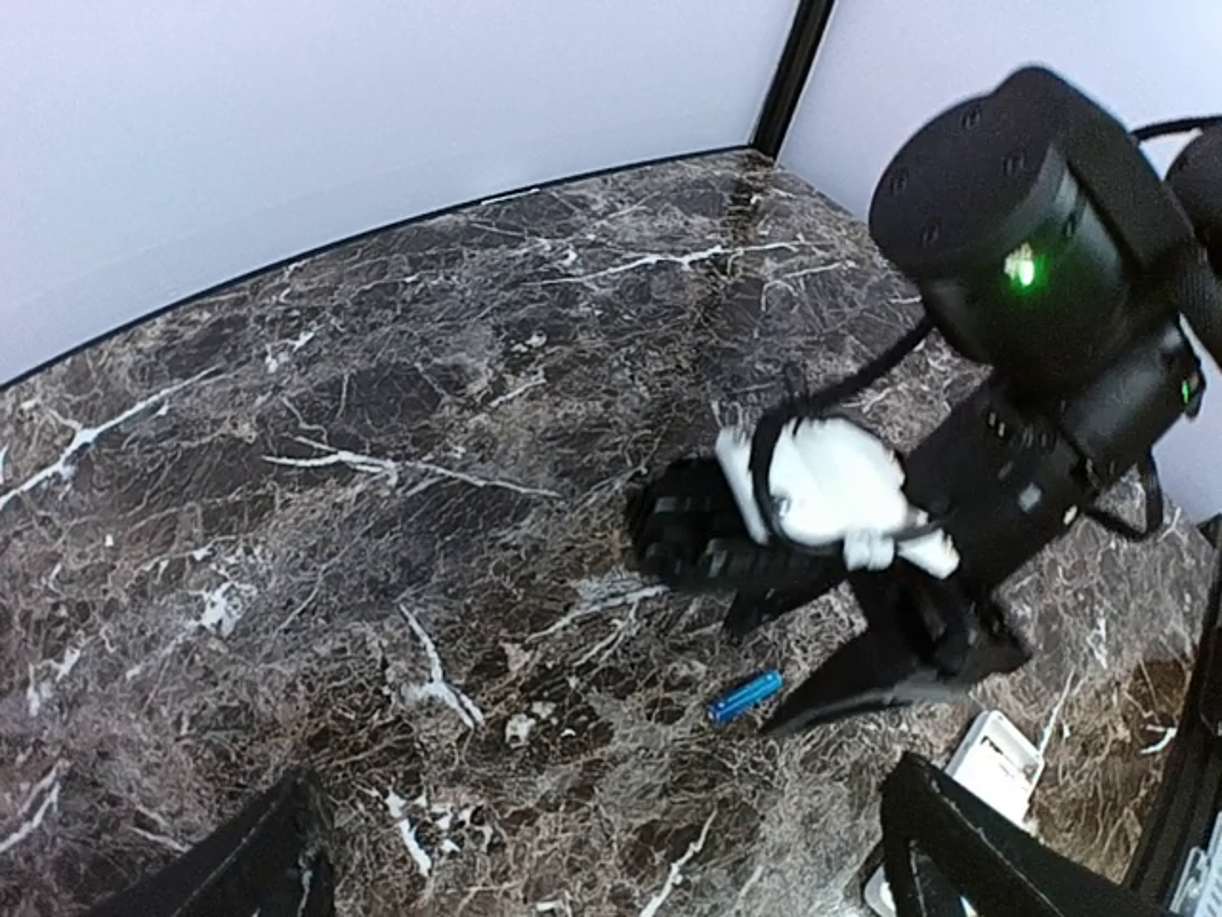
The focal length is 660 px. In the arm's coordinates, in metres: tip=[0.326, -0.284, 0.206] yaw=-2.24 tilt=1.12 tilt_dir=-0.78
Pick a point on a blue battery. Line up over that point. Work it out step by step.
Blue battery: pixel (732, 705)
Spot straight below the gripper: (516, 875)
Gap right in the picture ≈ 0.101 m
Gap up in the picture ≈ 0.081 m
Picture right, in the arm's axes = (cos(yaw), sin(yaw)) = (cos(-2.24), sin(-2.24)) = (-0.620, -0.784)
Picture up, in the arm's axes = (-sin(yaw), cos(yaw)) = (0.784, -0.620)
Move = gap right × picture right + gap up × picture up = 0.101 × (-0.620, -0.784) + 0.081 × (0.784, -0.620) = (0.001, -0.129) m
Goal = tip + move = (0.326, -0.284) + (0.001, -0.129) = (0.327, -0.413) m
Distance to move = √(0.001² + (-0.129)²) = 0.129 m
Lined up to begin with (within 0.02 m)? 0.129 ≥ 0.02, so no
